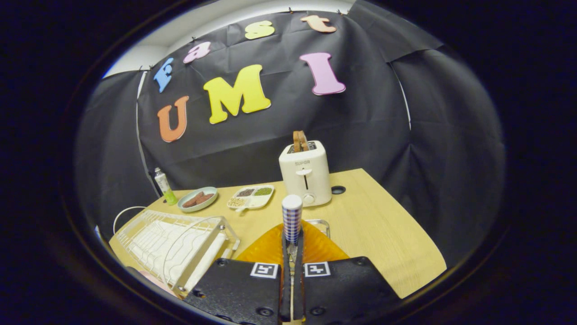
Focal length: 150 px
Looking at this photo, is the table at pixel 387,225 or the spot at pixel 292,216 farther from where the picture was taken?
For the table at pixel 387,225 versus the spot at pixel 292,216, the deeper object is the table.
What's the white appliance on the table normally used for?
It's used for toasting slices of bread.
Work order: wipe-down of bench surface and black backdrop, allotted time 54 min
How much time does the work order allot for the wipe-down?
The work order allots 54 min for the wipe-down.
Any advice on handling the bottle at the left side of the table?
Grip it gently around the body and keep it upright so it doesn't tip or spill.
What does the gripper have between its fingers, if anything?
An upright object with a blue and white checked pattern
